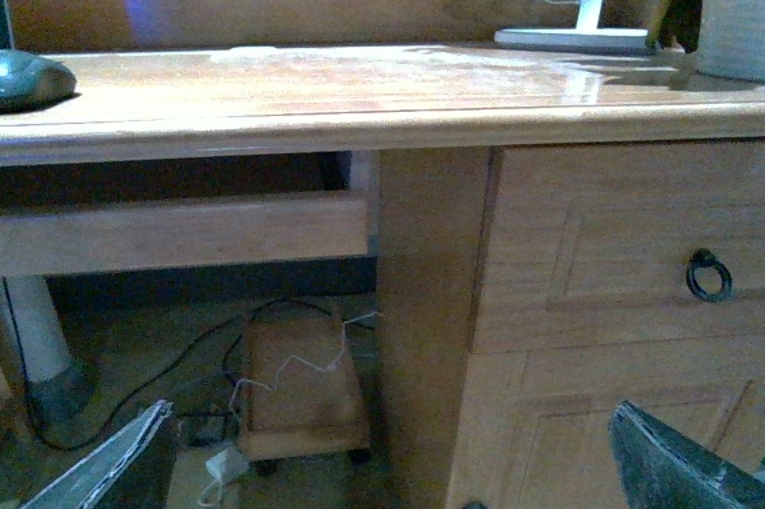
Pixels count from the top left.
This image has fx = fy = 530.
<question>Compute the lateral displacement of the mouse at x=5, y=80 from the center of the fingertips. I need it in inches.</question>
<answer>10.2 in left.</answer>
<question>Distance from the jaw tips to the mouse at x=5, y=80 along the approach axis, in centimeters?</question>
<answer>Roughly 34.0 cm.</answer>
